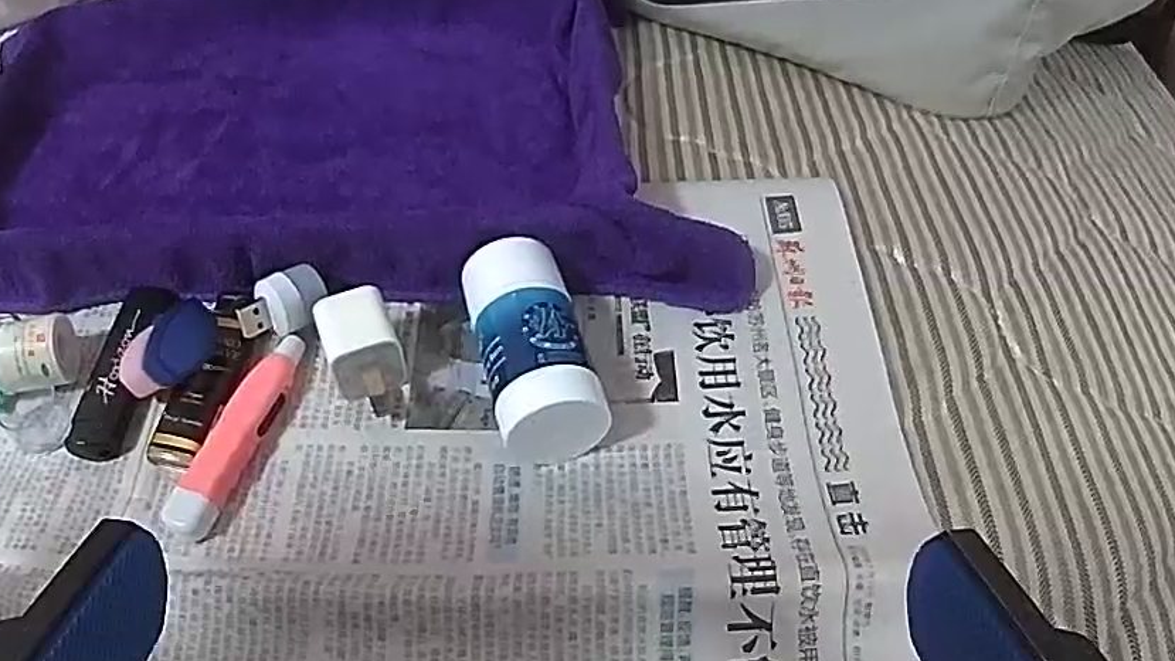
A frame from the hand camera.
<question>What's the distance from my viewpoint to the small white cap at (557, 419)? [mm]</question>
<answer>271 millimetres.</answer>
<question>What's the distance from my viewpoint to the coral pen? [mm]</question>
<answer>295 millimetres.</answer>
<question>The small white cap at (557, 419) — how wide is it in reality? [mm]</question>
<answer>34 millimetres.</answer>
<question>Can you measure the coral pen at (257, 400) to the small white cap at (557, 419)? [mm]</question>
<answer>108 millimetres.</answer>
